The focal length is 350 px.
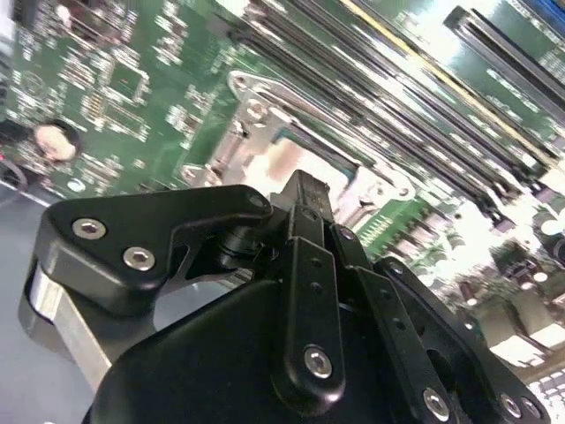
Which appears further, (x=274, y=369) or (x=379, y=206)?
(x=379, y=206)

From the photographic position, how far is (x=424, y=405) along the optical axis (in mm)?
65

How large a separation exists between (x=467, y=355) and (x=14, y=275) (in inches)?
7.68

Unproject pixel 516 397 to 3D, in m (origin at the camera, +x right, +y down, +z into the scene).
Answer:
(0.057, 0.045, 0.083)

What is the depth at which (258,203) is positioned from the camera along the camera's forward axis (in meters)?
0.119

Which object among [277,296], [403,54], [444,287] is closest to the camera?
[277,296]

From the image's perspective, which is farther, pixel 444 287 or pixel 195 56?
pixel 444 287

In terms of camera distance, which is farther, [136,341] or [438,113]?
[438,113]

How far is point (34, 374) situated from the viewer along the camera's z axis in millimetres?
147

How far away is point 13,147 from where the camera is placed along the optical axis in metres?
0.191

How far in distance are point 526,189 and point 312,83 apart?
10.5 centimetres

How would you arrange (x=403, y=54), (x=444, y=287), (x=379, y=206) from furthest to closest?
(x=444, y=287), (x=379, y=206), (x=403, y=54)

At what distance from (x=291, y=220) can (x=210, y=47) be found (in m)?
0.087

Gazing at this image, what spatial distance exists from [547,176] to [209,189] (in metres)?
0.141

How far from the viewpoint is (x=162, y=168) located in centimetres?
18.7

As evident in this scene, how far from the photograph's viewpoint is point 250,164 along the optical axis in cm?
17.1

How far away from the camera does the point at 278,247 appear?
0.118 m

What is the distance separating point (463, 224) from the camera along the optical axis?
18.3 centimetres

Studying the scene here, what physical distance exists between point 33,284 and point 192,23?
118 mm

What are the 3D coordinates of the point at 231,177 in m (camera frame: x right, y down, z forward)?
(-0.025, -0.016, 0.177)

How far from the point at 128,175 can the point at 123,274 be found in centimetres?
13.8

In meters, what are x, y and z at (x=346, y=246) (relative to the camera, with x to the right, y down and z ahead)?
(0.023, 0.013, 0.123)

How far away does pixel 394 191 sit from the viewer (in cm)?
17.6
